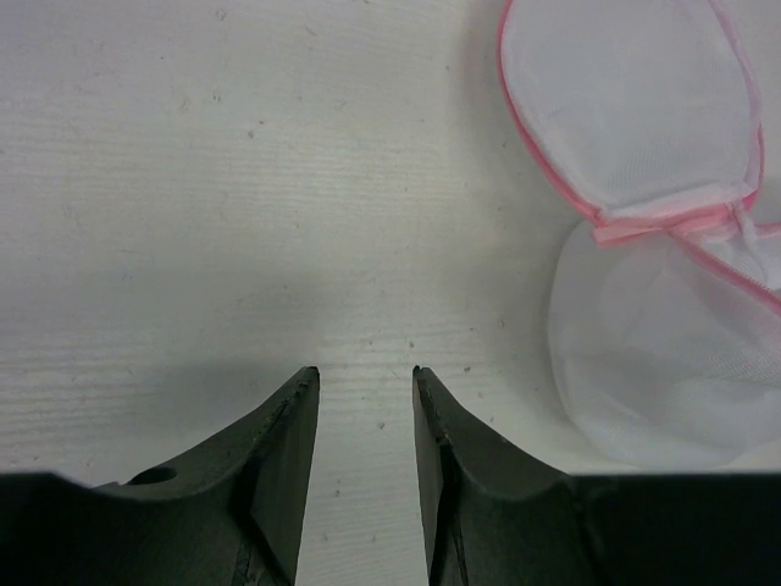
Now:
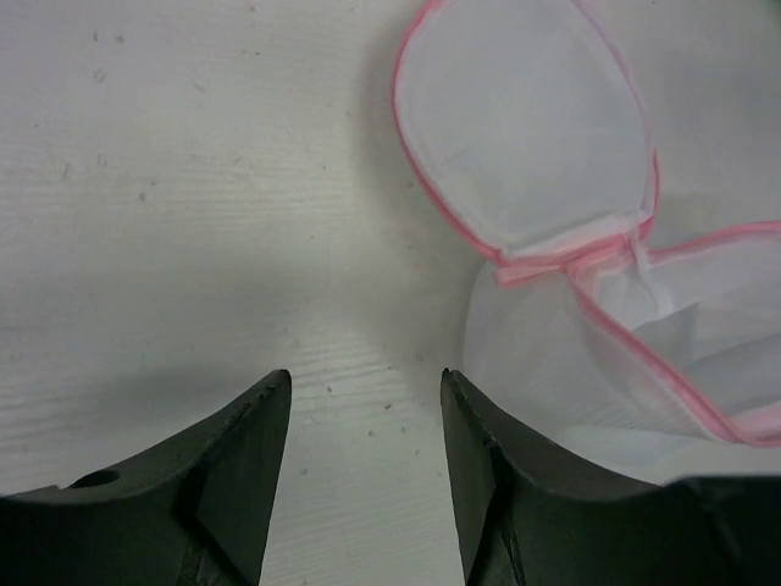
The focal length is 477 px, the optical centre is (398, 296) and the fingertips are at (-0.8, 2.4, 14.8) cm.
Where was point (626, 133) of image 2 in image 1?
[728, 107]
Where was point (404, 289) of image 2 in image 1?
[491, 251]
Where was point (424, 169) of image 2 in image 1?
[527, 121]
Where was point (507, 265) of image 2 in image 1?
[605, 225]
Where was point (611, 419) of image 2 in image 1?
[734, 371]
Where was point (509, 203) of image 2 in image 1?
[609, 165]
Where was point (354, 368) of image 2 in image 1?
[437, 325]
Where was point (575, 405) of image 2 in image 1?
[690, 358]
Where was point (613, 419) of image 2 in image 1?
[735, 371]
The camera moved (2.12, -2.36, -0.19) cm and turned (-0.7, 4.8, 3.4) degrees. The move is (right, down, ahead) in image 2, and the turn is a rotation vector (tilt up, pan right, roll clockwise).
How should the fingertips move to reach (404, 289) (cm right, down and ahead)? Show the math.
In image 1: (491, 251)
Lens distortion: small
With the camera's turn undone = (491, 251) rotated by (0.7, -4.8, -3.4) degrees = (447, 242)
Parallax in y = 242 - 289 = -47 px
Pixels from centre = 242 - 296 = -54 px
Depth = (focal length * move down - pixels from centre * move ahead) / parallax = (477 * (-2.36) - (-54) * (-0.19)) / (-47) = (-1125.72 - 10.26) / (-47) = -1135.98 / (-47) = 24.2 cm
Right of the camera = (x - centre x) * depth / focal length = (404 - 398) * 24.2 / 477 = 0.3 cm
Down from the camera = (y - centre y) * depth / focal length = (289 - 296) * 24.2 / 477 = -0.4 cm
Offset = (right, down, depth) - fingertips = (0.3, -0.4, 24.2) - (-0.8, 2.4, 14.8) = (1.1, -2.8, 9.4) cm
Would closing now pinch that exact spot? no
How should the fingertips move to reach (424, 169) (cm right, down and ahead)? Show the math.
In image 1: (527, 121)
Lens distortion: small
With the camera's turn undone = (527, 121) rotated by (0.7, -4.8, -3.4) degrees = (475, 111)
Parallax in y = 111 - 169 = -58 px
Pixels from centre = 111 - 296 = -185 px
Depth = (focal length * move down - pixels from centre * move ahead) / parallax = (477 * (-2.36) - (-185) * (-0.19)) / (-58) = (-1125.72 - 35.15) / (-58) = -1160.87 / (-58) = 20.0 cm
Right of the camera = (x - centre x) * depth / focal length = (424 - 398) * 20.0 / 477 = 1.1 cm
Down from the camera = (y - centre y) * depth / focal length = (169 - 296) * 20.0 / 477 = -5.3 cm
Offset = (right, down, depth) - fingertips = (1.1, -5.3, 20.0) - (-0.8, 2.4, 14.8) = (1.9, -7.7, 5.2) cm
Would closing now pinch that exact spot? no
